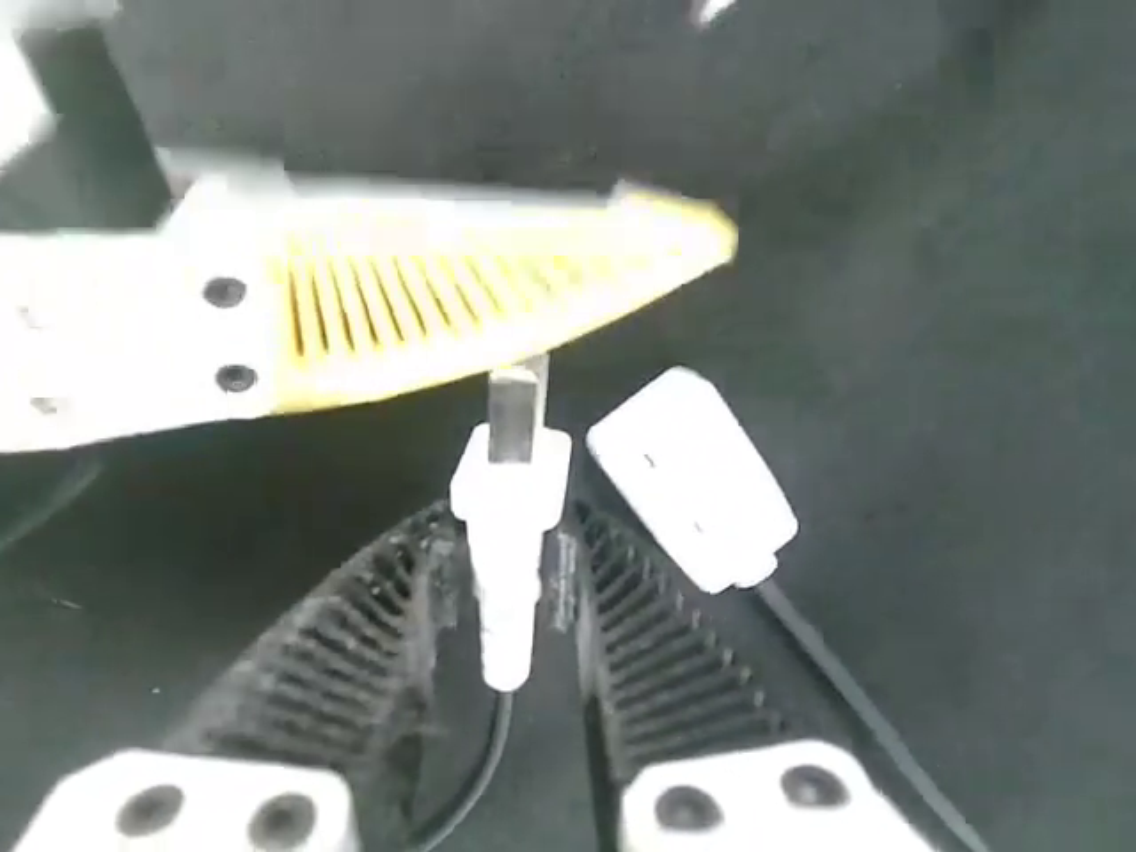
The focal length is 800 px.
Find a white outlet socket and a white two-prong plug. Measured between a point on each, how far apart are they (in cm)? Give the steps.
White outlet socket: pixel (693, 480), depth ≈ 18.3 cm
White two-prong plug: pixel (506, 513), depth ≈ 11.8 cm
Gap across the image ≈ 3.8 cm
Depth gap = 18.3 - 11.8 = 6.5 cm
Distance = √(gap across the image² + depth gap²) = √(3.8² + 6.5²) = 7.5 cm
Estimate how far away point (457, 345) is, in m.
0.10
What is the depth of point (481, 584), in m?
0.12
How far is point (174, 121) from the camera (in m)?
0.17
